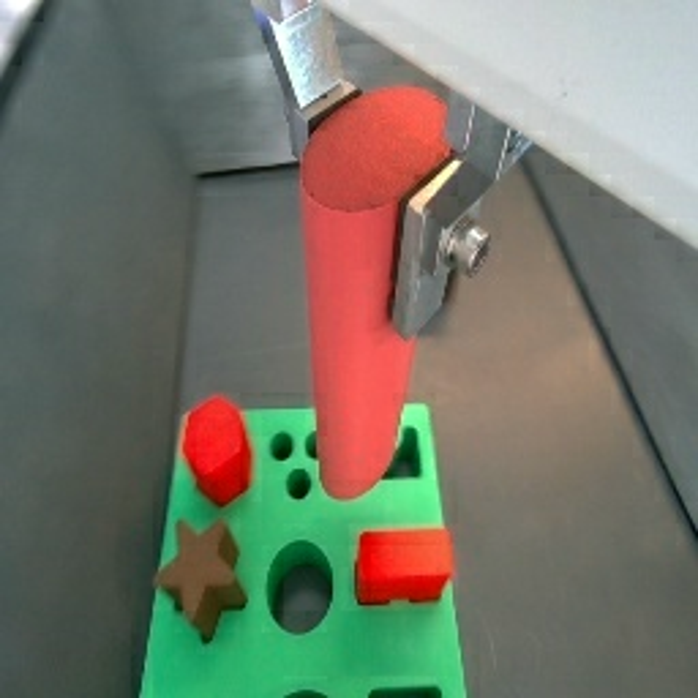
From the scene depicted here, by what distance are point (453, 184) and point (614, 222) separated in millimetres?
516

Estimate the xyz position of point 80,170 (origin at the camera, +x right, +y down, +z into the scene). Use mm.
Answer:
(-284, -149, 461)

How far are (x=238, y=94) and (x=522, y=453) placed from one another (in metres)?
0.523

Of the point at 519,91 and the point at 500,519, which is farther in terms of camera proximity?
the point at 500,519

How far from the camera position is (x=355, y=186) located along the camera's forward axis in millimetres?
126

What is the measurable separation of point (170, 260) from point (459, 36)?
19.79 inches

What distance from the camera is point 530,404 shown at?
0.460 meters

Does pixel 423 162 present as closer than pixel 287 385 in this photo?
Yes

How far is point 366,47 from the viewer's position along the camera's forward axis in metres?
0.626

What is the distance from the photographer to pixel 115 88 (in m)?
0.548

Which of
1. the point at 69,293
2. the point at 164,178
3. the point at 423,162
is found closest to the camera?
the point at 423,162

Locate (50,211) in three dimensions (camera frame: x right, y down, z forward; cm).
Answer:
(-28.6, -10.4, 41.6)

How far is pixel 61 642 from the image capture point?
303 mm

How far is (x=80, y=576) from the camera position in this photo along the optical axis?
0.327 metres

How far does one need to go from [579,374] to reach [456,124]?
0.443 meters

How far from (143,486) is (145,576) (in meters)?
0.061

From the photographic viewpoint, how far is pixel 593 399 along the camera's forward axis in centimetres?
46.4

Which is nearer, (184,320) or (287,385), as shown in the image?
(287,385)

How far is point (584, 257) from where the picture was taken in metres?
0.537

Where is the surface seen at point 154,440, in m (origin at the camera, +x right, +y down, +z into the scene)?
(-0.184, 0.065, 0.418)

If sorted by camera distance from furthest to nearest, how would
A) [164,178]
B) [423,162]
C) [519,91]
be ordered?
[164,178] > [423,162] > [519,91]

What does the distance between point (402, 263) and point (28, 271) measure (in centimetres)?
38.9

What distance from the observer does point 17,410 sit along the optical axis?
0.333m
